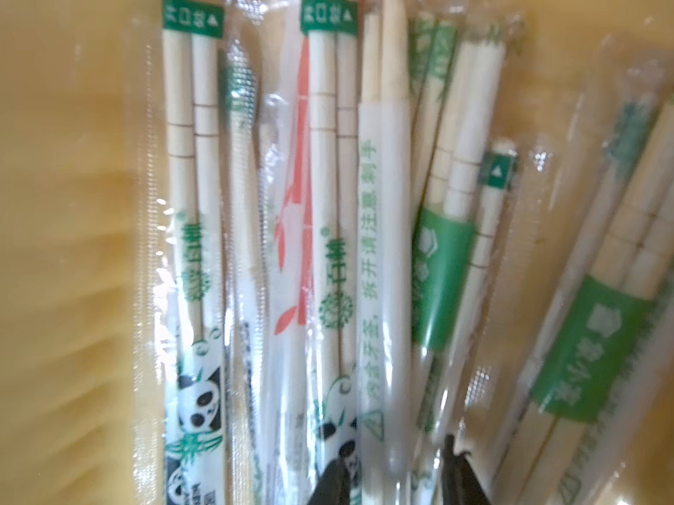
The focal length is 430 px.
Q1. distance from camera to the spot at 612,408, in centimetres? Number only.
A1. 8.0

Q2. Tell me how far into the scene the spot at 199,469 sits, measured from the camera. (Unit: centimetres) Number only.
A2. 12.3

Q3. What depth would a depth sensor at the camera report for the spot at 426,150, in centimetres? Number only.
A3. 8.1

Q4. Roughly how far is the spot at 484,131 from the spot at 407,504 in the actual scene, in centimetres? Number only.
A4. 7.7

